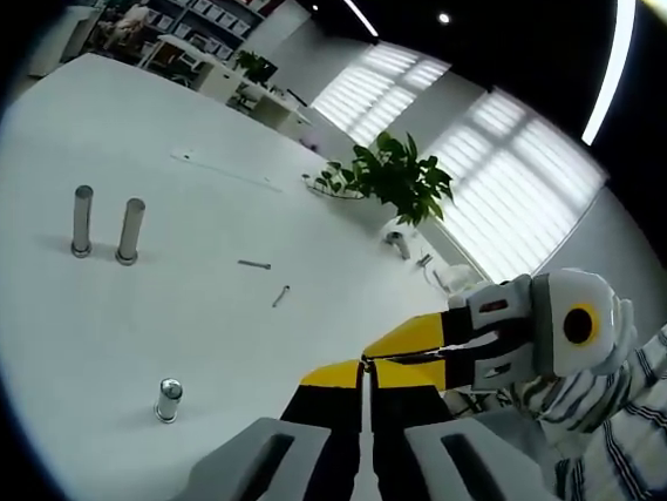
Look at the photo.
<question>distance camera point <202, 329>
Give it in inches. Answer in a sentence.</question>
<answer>Point <202, 329> lies at roughly 8.1 inches from the camera.</answer>
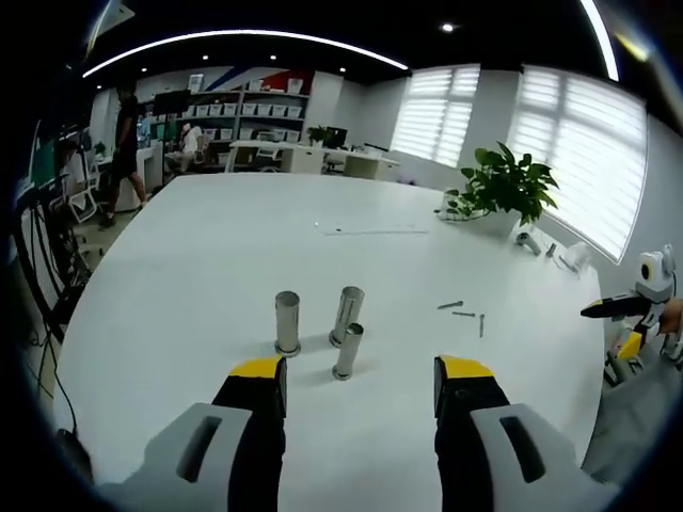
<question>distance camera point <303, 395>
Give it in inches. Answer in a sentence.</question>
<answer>Point <303, 395> lies at roughly 6.4 inches from the camera.</answer>
